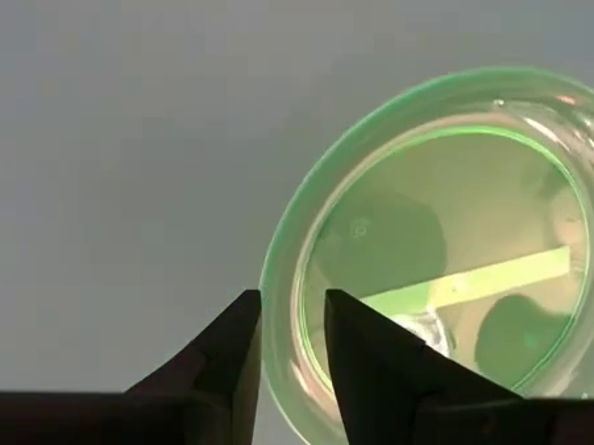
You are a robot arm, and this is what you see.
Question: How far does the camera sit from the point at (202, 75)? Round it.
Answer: About 0.12 m

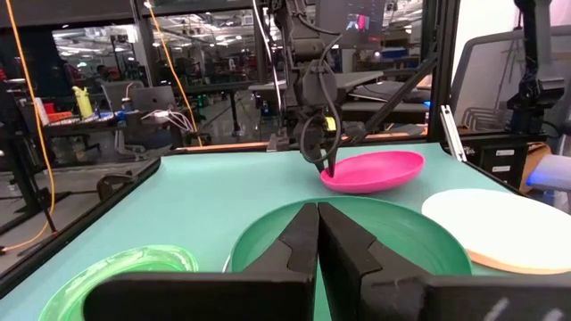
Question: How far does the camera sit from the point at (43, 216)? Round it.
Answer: About 2.43 m

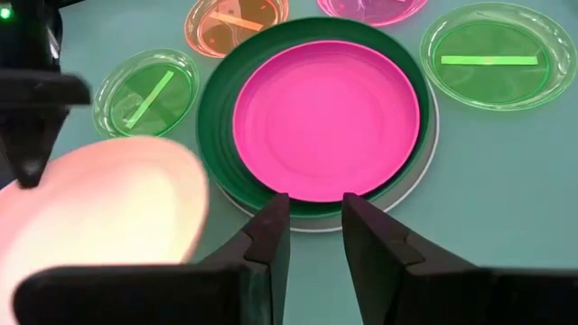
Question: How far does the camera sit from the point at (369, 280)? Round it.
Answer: About 0.08 m

